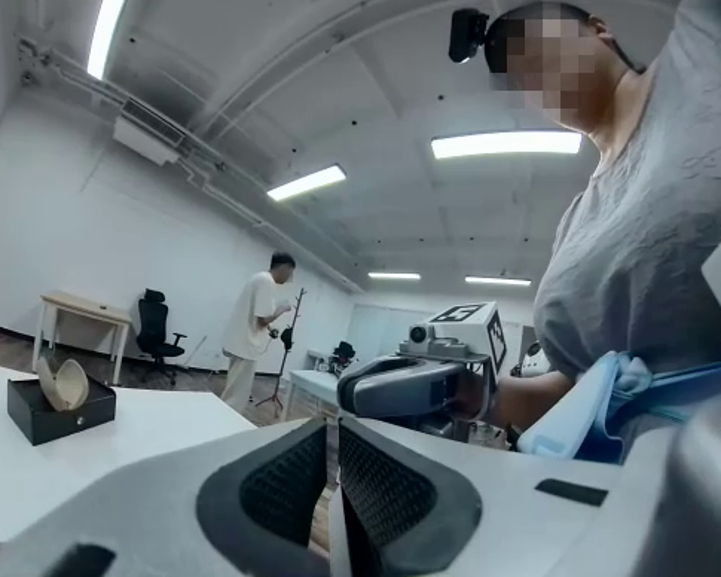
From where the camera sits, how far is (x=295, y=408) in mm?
2944

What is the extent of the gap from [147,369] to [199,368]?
94.5 cm

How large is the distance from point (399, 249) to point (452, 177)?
255.8 centimetres

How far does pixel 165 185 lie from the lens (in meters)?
2.546

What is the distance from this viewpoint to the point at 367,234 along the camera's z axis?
519.7 centimetres

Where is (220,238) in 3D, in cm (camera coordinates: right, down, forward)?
(-239.9, -91.3, 344.1)

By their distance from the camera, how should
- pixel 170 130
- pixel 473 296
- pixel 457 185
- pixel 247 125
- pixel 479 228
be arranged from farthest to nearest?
pixel 473 296 → pixel 479 228 → pixel 457 185 → pixel 247 125 → pixel 170 130

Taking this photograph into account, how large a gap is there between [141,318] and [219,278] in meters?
1.476

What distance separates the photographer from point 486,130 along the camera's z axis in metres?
2.220

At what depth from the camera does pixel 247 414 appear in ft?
7.336

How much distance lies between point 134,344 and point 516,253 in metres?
7.140

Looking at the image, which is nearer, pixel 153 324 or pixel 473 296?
pixel 153 324

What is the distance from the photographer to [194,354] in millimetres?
3042

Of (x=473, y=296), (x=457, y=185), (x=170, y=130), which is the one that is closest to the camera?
(x=170, y=130)

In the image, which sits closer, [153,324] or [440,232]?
[153,324]

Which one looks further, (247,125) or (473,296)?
(473,296)

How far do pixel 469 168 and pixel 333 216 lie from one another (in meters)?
2.807

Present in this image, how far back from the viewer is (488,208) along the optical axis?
11.522 ft

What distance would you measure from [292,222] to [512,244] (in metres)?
4.397

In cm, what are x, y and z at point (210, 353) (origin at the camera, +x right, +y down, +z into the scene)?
(-260.3, 110.4, 328.7)

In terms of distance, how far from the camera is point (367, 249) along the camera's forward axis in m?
5.903

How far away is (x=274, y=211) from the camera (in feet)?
12.221

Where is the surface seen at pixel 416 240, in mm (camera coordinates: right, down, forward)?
(1267, -1086, 4993)
